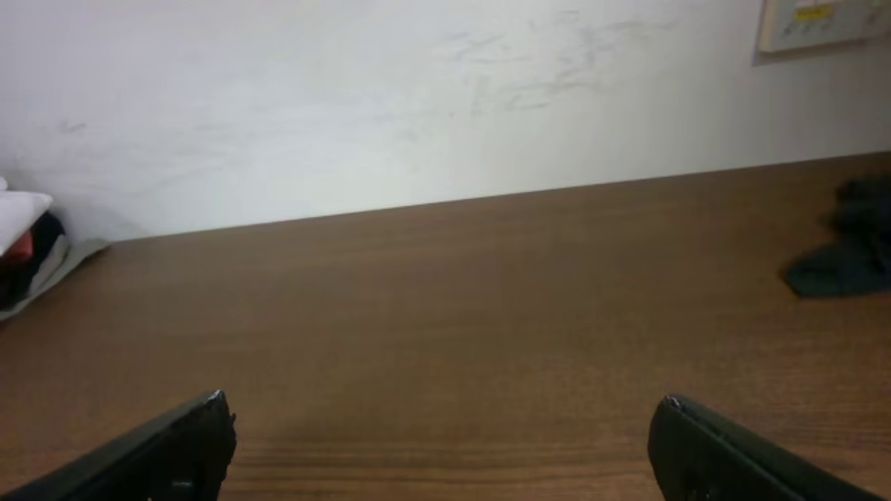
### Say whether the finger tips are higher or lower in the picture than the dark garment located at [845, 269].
The finger tips are lower in the picture.

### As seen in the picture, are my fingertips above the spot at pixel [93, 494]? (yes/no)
Yes.

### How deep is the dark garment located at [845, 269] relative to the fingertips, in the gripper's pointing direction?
The dark garment located at [845, 269] is 262 mm ahead.

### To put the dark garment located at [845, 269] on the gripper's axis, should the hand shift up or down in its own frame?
For pointing at the dark garment located at [845, 269], the required vertical shift in the gripper frame is down.

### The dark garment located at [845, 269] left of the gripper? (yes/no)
no

